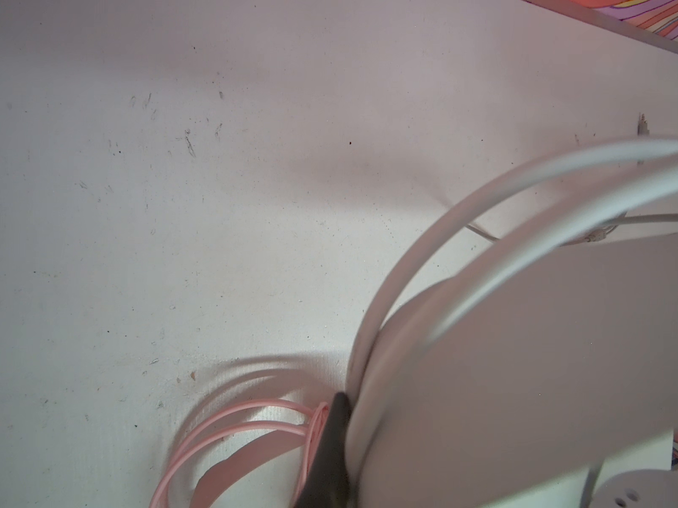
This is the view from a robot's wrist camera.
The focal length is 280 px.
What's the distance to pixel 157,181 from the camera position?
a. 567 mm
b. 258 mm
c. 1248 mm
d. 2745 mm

b

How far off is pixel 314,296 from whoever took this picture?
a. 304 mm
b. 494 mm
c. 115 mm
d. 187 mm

a

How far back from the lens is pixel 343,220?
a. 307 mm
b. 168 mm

a

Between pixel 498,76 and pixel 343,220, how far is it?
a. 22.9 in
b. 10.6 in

b

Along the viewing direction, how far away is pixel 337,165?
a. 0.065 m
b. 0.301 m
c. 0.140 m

b

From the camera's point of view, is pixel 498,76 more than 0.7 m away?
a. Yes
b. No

b

